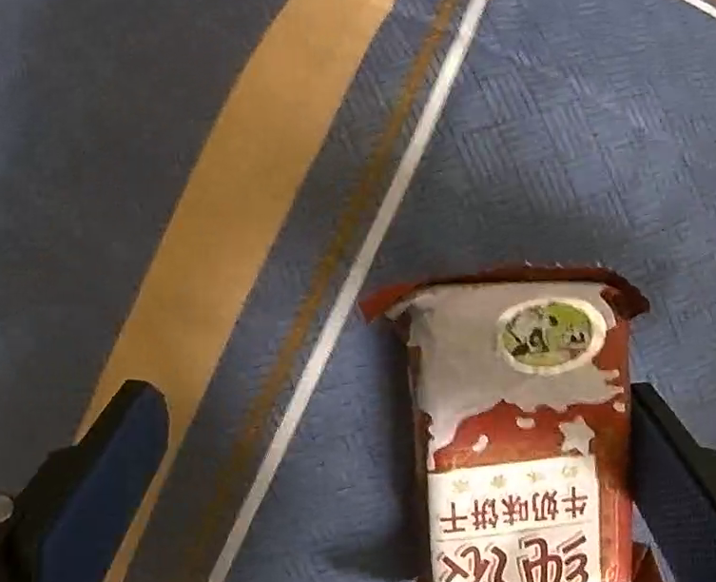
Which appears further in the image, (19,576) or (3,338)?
(3,338)

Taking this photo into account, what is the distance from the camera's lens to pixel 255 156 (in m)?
0.130

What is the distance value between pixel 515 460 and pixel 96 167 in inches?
4.53

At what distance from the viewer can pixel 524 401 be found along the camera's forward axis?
101 millimetres

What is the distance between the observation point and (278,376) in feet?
0.407

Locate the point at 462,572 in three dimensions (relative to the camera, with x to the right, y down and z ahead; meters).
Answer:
(0.019, 0.053, 0.099)

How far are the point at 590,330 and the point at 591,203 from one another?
0.037m

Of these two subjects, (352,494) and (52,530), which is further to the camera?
(352,494)

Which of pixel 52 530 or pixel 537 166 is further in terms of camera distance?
pixel 537 166

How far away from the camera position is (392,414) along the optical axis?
12.2cm

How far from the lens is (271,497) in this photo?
0.398ft

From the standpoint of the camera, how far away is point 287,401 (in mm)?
123

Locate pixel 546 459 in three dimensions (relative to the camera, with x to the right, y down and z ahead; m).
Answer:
(0.034, 0.031, 0.100)

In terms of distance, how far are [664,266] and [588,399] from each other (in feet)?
0.141

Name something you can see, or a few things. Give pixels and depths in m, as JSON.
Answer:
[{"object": "red-and-white biscuit packet", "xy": [520, 460], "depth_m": 0.100}]

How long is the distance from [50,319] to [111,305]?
1.8cm

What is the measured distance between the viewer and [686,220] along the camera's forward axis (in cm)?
12.2

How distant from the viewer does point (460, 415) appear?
102 millimetres
